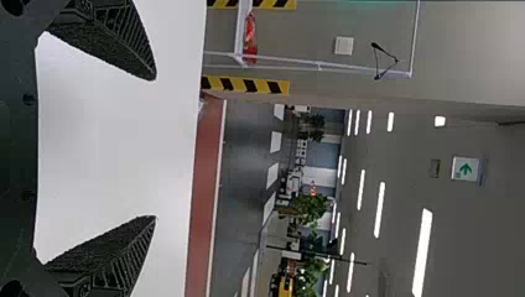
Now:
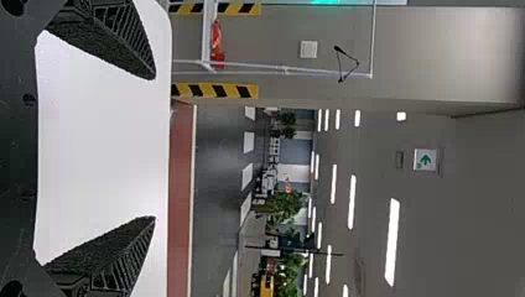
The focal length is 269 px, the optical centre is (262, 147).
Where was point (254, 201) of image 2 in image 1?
[278, 201]
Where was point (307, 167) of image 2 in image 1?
[334, 171]
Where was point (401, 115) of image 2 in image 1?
[440, 120]
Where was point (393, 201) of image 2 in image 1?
[425, 211]
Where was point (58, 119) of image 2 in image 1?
[82, 70]
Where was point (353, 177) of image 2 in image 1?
[382, 184]
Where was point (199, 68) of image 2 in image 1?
[231, 61]
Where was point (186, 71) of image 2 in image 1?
[217, 64]
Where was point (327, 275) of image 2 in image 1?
[348, 283]
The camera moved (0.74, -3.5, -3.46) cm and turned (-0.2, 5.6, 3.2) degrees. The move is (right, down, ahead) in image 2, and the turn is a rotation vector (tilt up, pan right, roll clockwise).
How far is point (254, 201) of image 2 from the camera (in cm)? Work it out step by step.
Match in image 1: (278, 201)
Lens distortion: small
Corrected for the turn = (278, 201) rotated by (0.2, -5.6, -3.2) degrees = (255, 200)
Shift in x = 255 − 254 = 1 px, too small to triangulate
Depth ≈ 894.9 cm
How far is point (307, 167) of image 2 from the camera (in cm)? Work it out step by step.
Match in image 1: (334, 171)
Lens distortion: small
Corrected for the turn = (334, 171) rotated by (0.2, -5.6, -3.2) degrees = (308, 166)
Shift in x = 308 − 307 = 1 px, too small to triangulate
Depth ≈ 1198.0 cm
